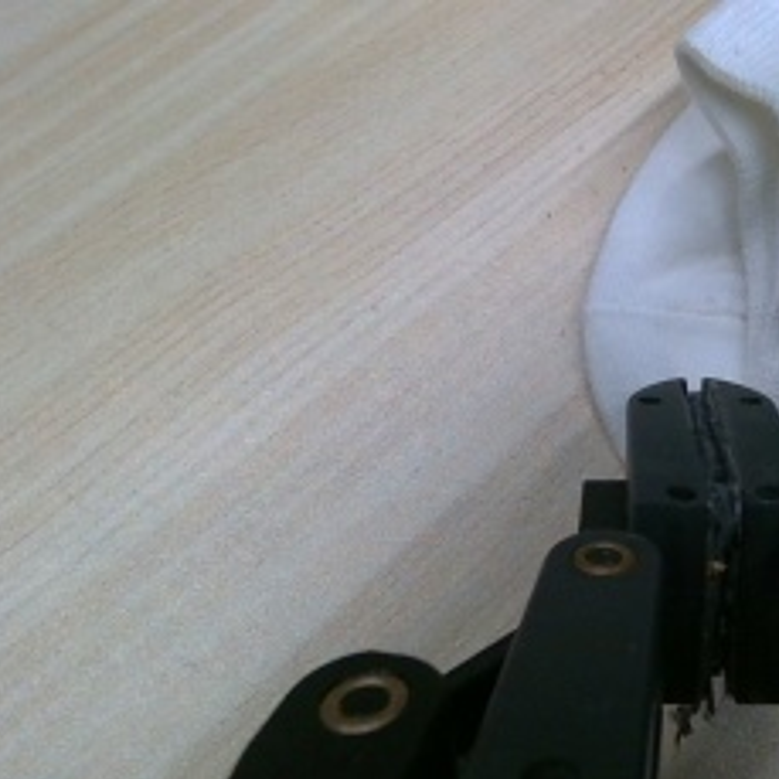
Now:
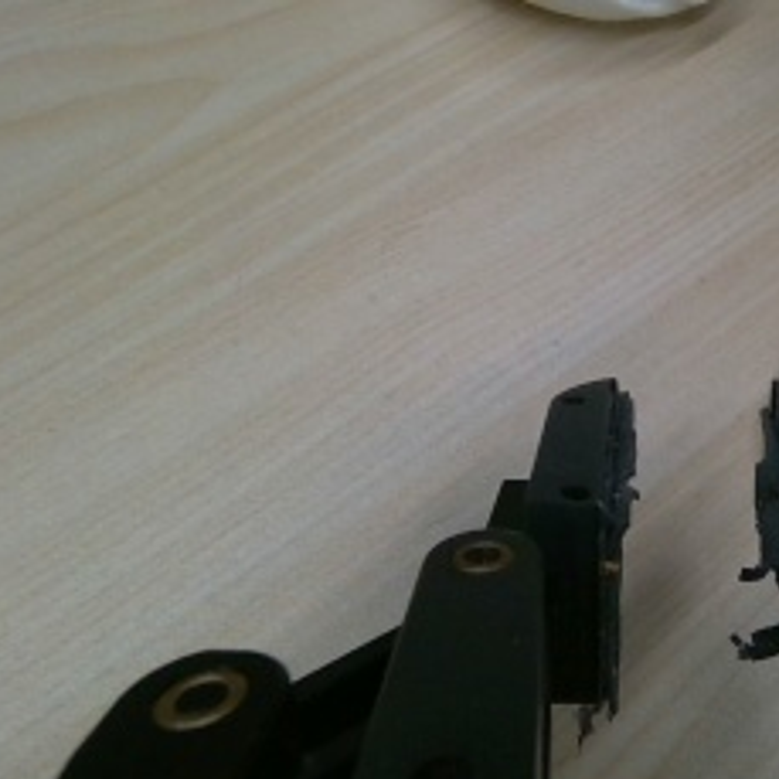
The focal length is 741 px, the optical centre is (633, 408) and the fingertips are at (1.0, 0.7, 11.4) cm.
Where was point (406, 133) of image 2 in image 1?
[192, 75]
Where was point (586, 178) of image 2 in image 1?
[410, 110]
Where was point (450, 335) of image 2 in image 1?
[247, 310]
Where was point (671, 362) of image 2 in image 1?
[514, 316]
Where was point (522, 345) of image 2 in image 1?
[332, 314]
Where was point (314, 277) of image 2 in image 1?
[80, 258]
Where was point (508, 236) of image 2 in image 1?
[316, 186]
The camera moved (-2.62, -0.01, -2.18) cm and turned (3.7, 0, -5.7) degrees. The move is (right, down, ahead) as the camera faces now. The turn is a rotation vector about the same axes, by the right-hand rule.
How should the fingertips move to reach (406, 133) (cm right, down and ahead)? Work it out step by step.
Match in image 1: (192, 75)
Lens distortion: small
With the camera's turn undone = (192, 75) rotated by (-3.7, 0, 5.7) degrees = (236, 90)
Shift in x = 236 - 406 = -170 px
Pixels from centre = 236 - 633 = -397 px
Depth = (focal length · move right - pixels from centre · move ahead) / shift = (741 · (-2.62) - (-397) · (-2.18)) / (-170) = (-1941.42 - 865.46) / (-170) = -2806.88 / (-170) = 16.5 cm
Right of the camera = (x - centre x) · depth / focal length = (406 - 633) · 16.5 / 741 = -5.1 cm
Down from the camera = (y - centre y) · depth / focal length = (133 - 408) · 16.5 / 741 = -6.1 cm
From the fingertips = (right, down, depth) - fingertips = (-5.1, -6.1, 16.5) - (1.0, 0.7, 11.4) = (-6.1, -6.8, 5.1) cm
Between the fingers? no
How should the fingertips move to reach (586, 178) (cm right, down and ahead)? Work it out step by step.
Match in image 1: (410, 110)
Lens distortion: small
With the camera's turn undone = (410, 110) rotated by (-3.7, 0, 5.7) degrees = (443, 144)
Shift in x = 443 - 586 = -143 px
Pixels from centre = 443 - 633 = -190 px
Depth = (focal length · move right - pixels from centre · move ahead) / shift = (741 · (-2.62) - (-190) · (-2.18)) / (-143) = (-1941.42 - 414.2) / (-143) = -2355.62 / (-143) = 16.5 cm
Right of the camera = (x - centre x) · depth / focal length = (586 - 633) · 16.5 / 741 = -1.0 cm
Down from the camera = (y - centre y) · depth / focal length = (178 - 408) · 16.5 / 741 = -5.1 cm
From the fingertips = (right, down, depth) - fingertips = (-1.0, -5.1, 16.5) - (1.0, 0.7, 11.4) = (-2.0, -5.8, 5.1) cm
Between the fingers? no
